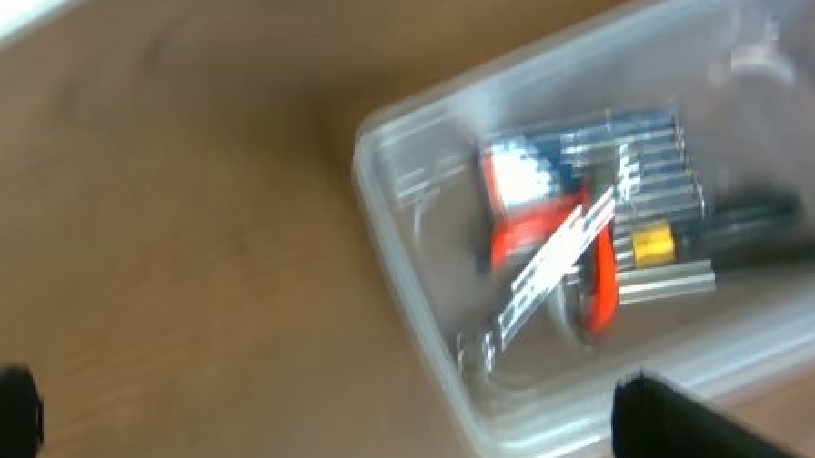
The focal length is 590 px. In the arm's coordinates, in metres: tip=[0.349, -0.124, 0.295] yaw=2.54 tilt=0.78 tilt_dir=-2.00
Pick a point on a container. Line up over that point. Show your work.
Container: pixel (763, 46)
Going straight down, the gripper lands at: (400, 389)
Error right in the picture ≈ 0.253 m
Error up in the picture ≈ 0.223 m
Picture right, in the arm's axes = (cos(yaw), sin(yaw)) = (cos(2.54), sin(2.54)) = (-0.824, 0.566)
Picture up, in the arm's axes = (-sin(yaw), cos(yaw)) = (-0.566, -0.824)
Move = error right · picture right + error up · picture up = 0.253 · (-0.824, 0.566) + 0.223 · (-0.566, -0.824) = (-0.335, -0.041) m
Goal = tip + move = (0.349, -0.124) + (-0.335, -0.041) = (0.014, -0.165) m
Distance to move = √((-0.335)² + (-0.041)²) = 0.337 m
Lined up before moving (within 0.02 m)? 0.337 ≥ 0.02, so no
